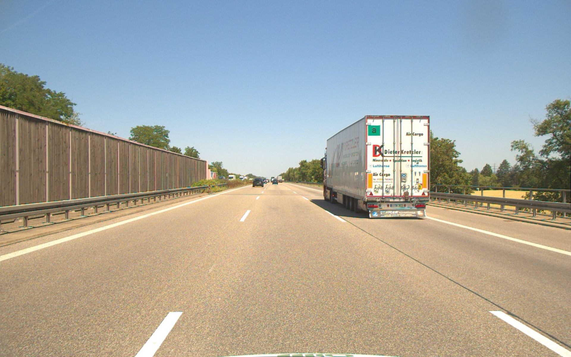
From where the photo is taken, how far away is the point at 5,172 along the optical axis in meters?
14.3

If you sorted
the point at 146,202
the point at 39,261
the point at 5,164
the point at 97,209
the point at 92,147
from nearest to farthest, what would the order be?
the point at 39,261 → the point at 5,164 → the point at 97,209 → the point at 92,147 → the point at 146,202

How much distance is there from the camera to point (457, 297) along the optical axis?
635 cm

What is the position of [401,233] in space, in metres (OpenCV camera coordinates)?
(3.22, 1.59, 13.94)

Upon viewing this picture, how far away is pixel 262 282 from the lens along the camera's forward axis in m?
7.22

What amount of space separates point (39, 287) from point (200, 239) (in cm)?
552

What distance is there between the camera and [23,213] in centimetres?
1247

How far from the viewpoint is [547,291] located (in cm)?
689

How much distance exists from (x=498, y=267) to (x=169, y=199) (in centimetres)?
2585

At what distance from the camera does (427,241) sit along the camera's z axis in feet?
40.0

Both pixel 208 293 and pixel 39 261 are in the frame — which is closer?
pixel 208 293

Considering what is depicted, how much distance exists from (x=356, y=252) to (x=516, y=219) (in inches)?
437

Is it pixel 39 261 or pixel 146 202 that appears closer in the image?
pixel 39 261

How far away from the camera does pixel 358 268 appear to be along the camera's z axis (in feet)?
27.6

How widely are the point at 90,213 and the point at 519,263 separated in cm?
1582

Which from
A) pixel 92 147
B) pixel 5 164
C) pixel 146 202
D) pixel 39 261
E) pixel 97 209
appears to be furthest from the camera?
pixel 146 202

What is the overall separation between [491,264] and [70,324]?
7.16 metres

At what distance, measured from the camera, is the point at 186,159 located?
44.9m

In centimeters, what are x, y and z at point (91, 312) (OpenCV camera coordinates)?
(-231, 152, 558)

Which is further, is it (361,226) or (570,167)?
(570,167)

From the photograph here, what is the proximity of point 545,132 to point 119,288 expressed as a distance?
219ft

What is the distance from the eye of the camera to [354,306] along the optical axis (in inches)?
232

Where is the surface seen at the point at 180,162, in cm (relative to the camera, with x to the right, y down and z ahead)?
(-958, -106, 4216)
